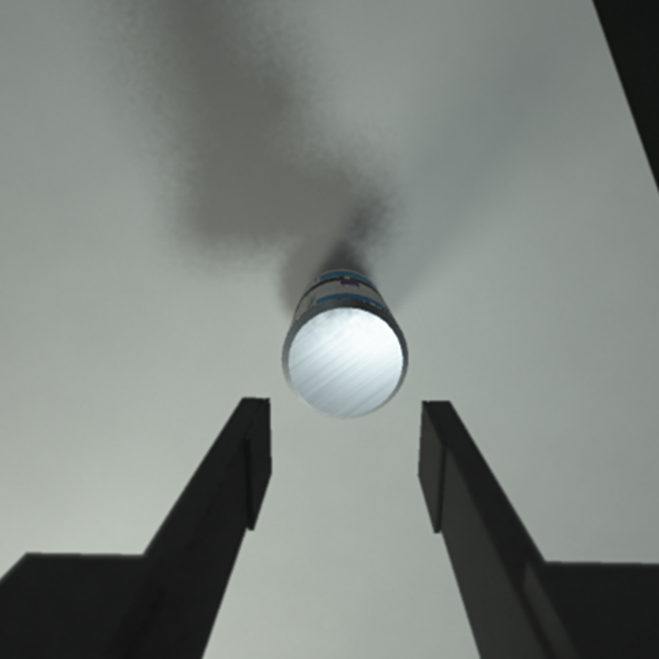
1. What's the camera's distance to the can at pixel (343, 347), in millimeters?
216 mm
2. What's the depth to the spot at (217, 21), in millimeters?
285 mm
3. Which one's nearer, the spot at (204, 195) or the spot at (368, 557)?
the spot at (204, 195)
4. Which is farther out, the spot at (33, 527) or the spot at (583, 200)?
the spot at (33, 527)
